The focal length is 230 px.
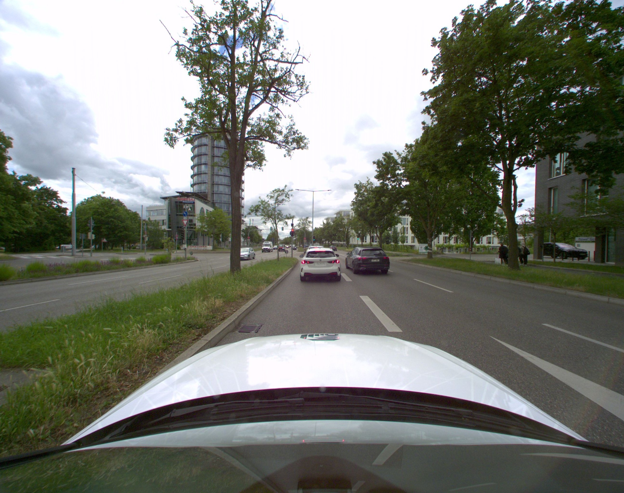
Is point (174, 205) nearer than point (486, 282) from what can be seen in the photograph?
No

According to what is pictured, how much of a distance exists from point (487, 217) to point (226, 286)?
3799cm

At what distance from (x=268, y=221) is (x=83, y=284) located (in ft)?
40.8

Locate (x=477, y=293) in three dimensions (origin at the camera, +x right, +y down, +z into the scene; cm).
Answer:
(500, 147, 726)

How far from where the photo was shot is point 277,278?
34.0ft

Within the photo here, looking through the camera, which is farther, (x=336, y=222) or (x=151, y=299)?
(x=336, y=222)

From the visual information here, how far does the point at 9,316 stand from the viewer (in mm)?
5284

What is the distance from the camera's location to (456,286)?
8.49 meters

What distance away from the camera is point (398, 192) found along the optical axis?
20.9m

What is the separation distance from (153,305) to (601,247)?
27.4m

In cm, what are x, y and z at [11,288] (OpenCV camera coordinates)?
(-1225, 172, 939)

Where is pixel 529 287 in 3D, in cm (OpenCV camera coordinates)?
(738, 145, 810)

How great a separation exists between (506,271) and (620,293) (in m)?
4.33

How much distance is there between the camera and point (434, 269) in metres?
14.2

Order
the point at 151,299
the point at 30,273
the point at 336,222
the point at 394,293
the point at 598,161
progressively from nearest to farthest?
the point at 151,299
the point at 394,293
the point at 598,161
the point at 30,273
the point at 336,222

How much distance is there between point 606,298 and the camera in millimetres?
5983

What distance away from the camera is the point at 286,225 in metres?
18.7

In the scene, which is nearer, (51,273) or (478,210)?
(51,273)

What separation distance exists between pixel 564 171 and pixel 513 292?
647 centimetres

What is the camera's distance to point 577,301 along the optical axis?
20.1ft

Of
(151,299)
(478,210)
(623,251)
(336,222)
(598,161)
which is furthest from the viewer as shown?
(336,222)

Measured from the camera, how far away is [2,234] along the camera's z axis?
22.8 metres

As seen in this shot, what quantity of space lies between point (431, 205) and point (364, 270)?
14.0 m
